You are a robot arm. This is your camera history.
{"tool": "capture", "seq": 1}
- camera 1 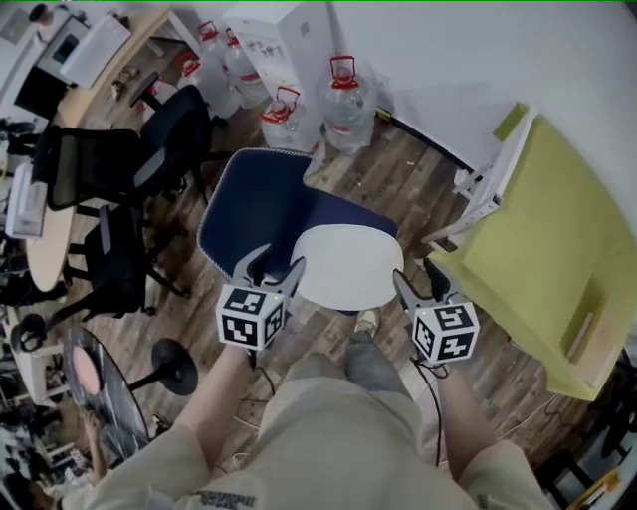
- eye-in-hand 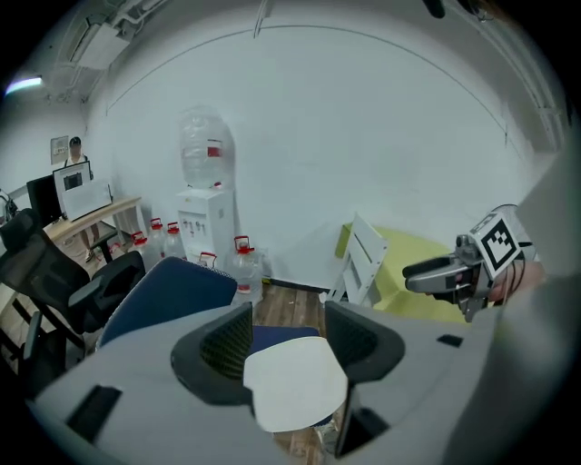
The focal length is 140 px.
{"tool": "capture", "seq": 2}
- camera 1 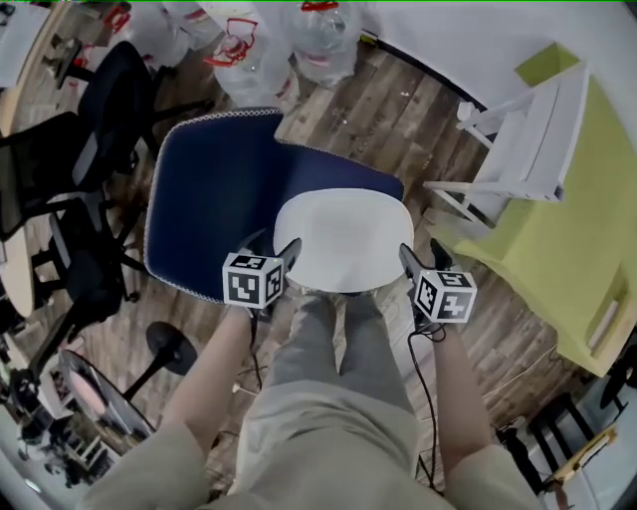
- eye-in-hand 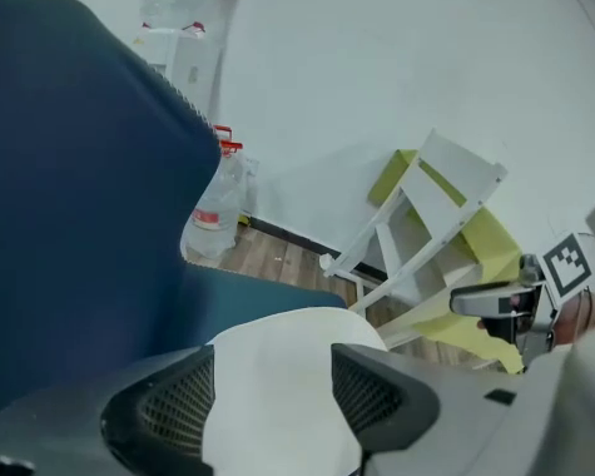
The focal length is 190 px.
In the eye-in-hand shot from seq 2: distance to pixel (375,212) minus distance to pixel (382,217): 16.4 centimetres.
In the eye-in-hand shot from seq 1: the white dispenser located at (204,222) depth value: 77.8 centimetres.
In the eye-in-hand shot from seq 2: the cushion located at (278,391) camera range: 25.2 centimetres.
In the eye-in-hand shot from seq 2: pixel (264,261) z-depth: 102.0 centimetres.
